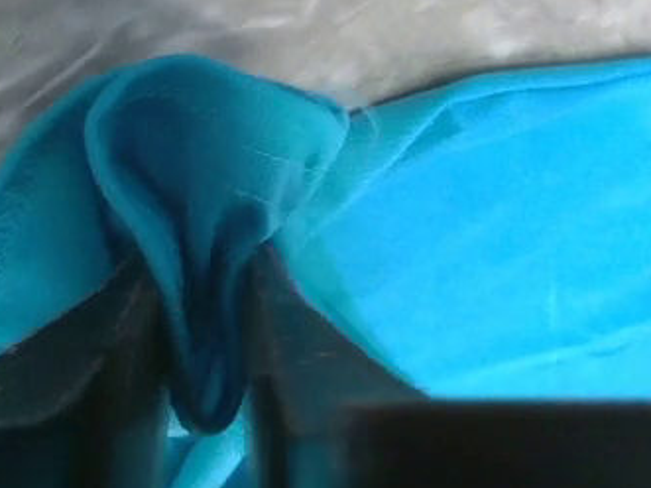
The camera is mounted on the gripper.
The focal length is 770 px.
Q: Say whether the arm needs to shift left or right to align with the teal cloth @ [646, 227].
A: Right.
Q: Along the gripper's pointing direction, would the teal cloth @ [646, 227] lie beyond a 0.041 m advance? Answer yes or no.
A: Yes.
